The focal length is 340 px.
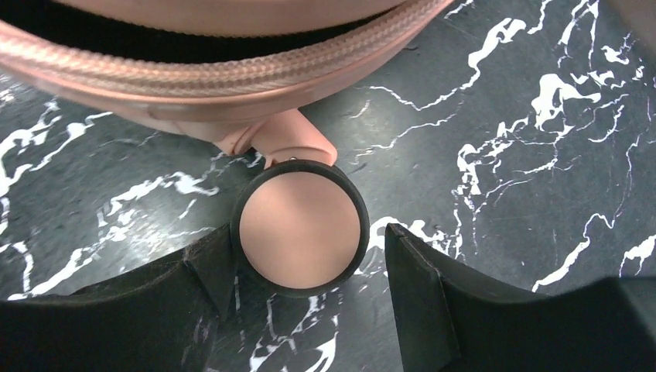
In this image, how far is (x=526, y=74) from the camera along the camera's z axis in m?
0.216

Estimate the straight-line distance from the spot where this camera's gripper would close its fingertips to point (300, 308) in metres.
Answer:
0.055

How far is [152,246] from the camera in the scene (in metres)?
0.164

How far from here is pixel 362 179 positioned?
7.46 inches

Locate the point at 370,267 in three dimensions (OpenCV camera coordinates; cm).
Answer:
(2.4, 4.4, 18.8)

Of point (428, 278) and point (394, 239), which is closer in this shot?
point (428, 278)

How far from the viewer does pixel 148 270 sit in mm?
88

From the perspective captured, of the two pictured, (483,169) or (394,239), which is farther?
(483,169)

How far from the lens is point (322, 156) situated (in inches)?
5.91

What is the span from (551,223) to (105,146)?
0.263 metres

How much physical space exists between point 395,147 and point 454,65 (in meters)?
0.066

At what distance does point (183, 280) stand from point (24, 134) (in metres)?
0.131

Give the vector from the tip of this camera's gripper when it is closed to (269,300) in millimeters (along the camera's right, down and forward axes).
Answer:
(-23, 40, 26)

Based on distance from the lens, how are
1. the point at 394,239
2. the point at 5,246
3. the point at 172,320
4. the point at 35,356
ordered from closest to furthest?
the point at 35,356, the point at 172,320, the point at 394,239, the point at 5,246

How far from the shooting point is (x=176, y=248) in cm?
16.7

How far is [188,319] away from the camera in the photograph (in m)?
0.092

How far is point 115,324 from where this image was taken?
0.199ft

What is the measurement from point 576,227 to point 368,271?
0.147 m

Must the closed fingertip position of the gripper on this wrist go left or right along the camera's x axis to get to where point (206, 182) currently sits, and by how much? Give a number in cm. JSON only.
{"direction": "left", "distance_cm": 5.4}

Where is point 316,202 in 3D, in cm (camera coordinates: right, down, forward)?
(-0.5, 0.5, 12.9)

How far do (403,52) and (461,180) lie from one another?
0.277 feet

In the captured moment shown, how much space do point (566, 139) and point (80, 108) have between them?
0.936 feet

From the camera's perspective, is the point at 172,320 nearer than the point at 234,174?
Yes

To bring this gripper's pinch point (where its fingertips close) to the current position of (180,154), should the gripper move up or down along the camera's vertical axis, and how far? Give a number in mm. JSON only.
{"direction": "up", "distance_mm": 35}

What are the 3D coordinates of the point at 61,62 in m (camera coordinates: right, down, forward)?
(-0.058, -0.028, 0.072)

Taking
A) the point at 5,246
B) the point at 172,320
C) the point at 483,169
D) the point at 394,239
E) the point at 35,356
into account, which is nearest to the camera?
the point at 35,356

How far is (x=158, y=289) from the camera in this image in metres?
0.077
